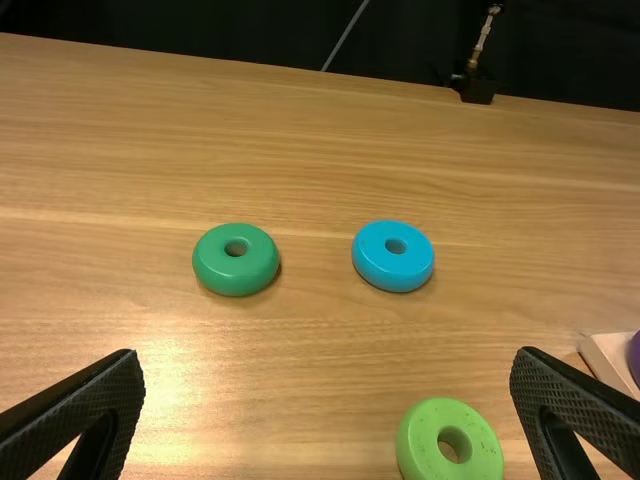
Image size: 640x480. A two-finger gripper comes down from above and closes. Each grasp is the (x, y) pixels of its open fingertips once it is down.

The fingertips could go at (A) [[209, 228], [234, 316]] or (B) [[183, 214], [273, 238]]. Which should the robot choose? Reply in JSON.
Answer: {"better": "A", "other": "slips"}

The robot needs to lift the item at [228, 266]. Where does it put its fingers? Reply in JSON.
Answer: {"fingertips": [[177, 266], [292, 263]]}

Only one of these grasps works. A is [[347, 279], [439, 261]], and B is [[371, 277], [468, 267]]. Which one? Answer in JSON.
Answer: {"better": "A", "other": "finger_hits_object"}

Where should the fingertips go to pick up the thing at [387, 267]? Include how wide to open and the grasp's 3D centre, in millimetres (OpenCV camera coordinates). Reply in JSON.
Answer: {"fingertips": [[339, 242], [443, 281]], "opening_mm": 82, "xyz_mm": [50, 18, 296]}

